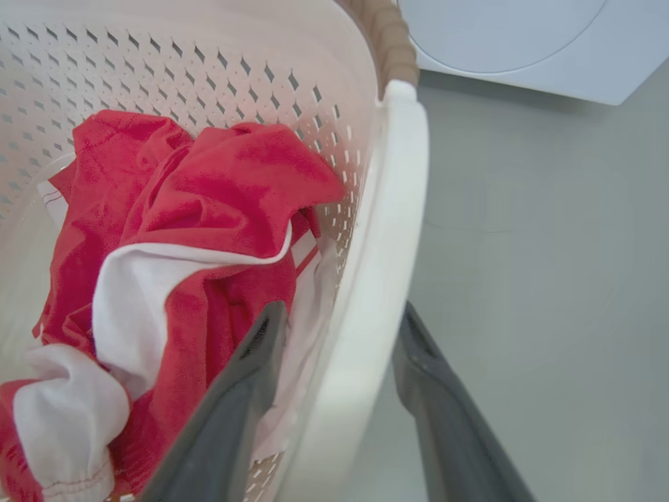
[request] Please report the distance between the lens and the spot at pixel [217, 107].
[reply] around 204 mm
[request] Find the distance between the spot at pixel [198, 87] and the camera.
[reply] around 200 mm
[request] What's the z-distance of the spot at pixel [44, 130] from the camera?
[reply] around 221 mm
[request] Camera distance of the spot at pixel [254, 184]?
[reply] around 159 mm
